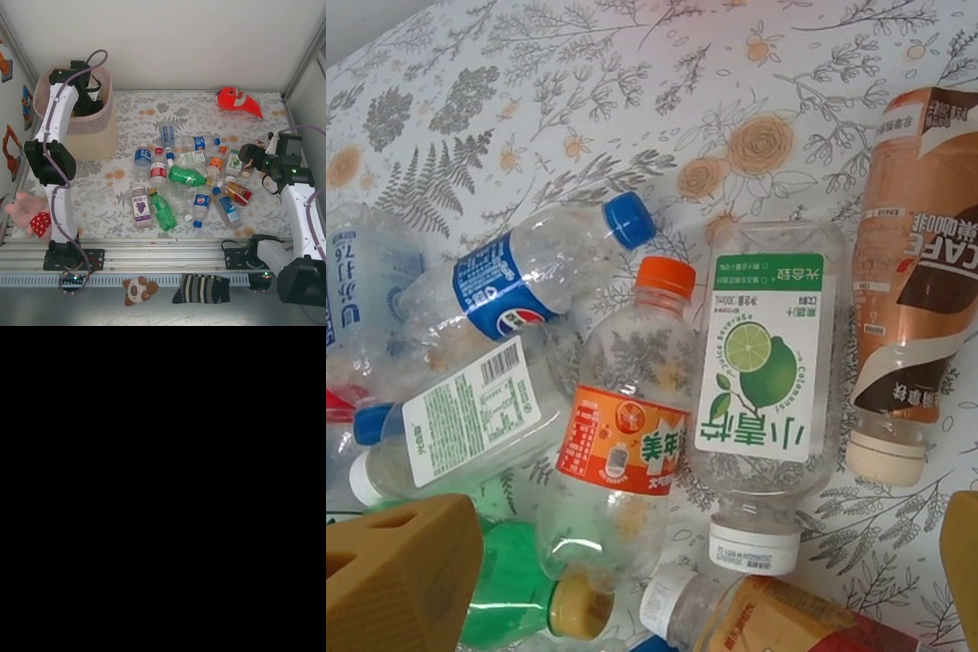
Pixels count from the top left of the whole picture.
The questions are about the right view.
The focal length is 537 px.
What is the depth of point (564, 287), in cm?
30.4
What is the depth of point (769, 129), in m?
0.314
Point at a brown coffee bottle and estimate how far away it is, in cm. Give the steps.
Position in the image: (924, 260)
Opposite edges: (890, 484), (950, 90)
Apparent span = sqrt((950 - 890)^2 + (484 - 90)^2) = 399 px
Real span: about 16.1 cm
Depth = focal length * real span / apparent span = 537 * 16.1 / 399 = 21.7 cm
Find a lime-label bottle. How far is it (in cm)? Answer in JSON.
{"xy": [760, 374], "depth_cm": 23.9}
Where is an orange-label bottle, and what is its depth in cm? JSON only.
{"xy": [628, 435], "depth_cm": 24.3}
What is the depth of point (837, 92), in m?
0.303
